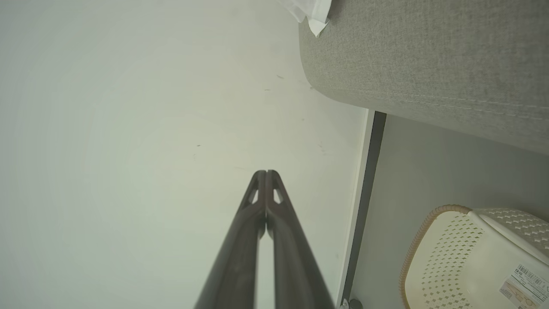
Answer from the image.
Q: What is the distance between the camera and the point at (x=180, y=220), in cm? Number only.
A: 71.7
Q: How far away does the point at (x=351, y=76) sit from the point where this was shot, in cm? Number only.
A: 25.2
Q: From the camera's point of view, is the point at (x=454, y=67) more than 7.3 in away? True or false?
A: false
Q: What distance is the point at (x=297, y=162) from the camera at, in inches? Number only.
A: 27.0
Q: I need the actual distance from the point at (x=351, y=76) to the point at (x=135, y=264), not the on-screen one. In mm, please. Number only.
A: 929
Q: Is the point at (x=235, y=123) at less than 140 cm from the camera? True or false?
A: true
